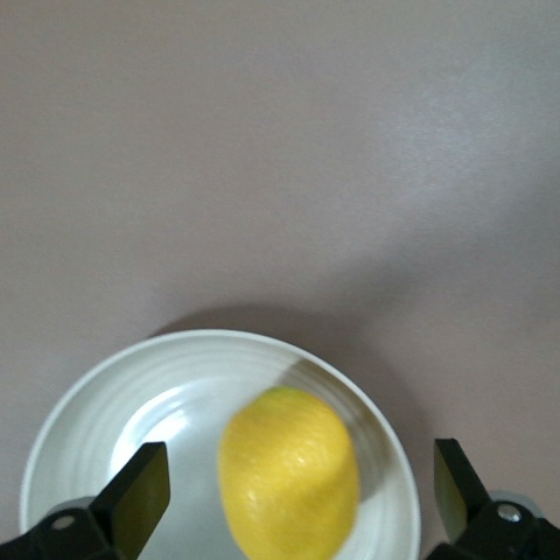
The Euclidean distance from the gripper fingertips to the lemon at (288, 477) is 0.028 m.
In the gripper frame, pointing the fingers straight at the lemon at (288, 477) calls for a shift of 0.006 m left and 0.022 m down.
